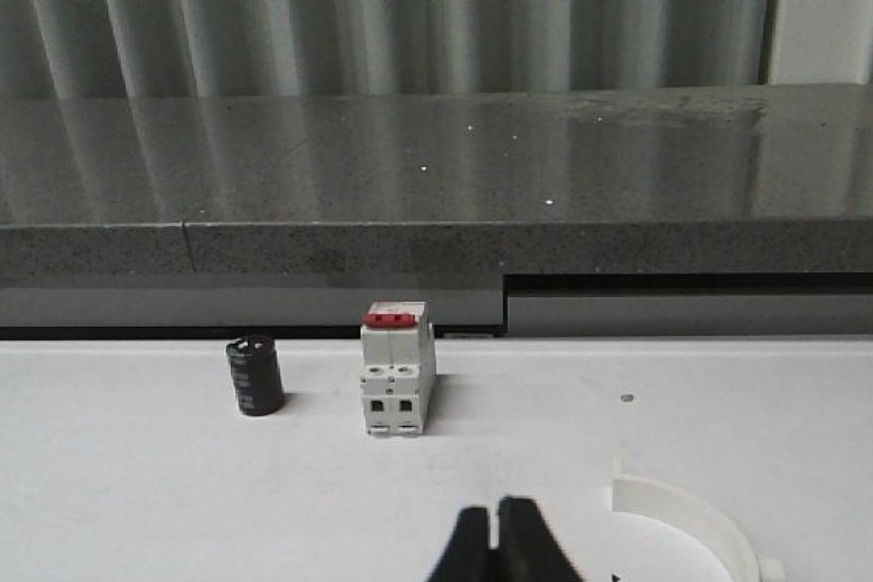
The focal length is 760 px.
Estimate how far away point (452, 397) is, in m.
0.51
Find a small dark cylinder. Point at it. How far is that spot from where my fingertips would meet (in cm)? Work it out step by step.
Where the fingertips would meet: at (509, 562), depth ~ 11.7 cm
Small dark cylinder: at (253, 359), depth ~ 48.3 cm
Ahead = object depth - fingertip depth = 48.3 - 11.7 = 36.6 cm
Right of the fingertips ~ -15.3 cm
Down from the fingertips ~ -2.8 cm
Total distance = sqrt(ahead**2 + right**2 + down**2) = sqrt(36.6**2 + (-15.3)**2 + (-2.8)**2) = 39.8 cm
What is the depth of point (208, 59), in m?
1.04
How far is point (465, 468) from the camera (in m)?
0.44
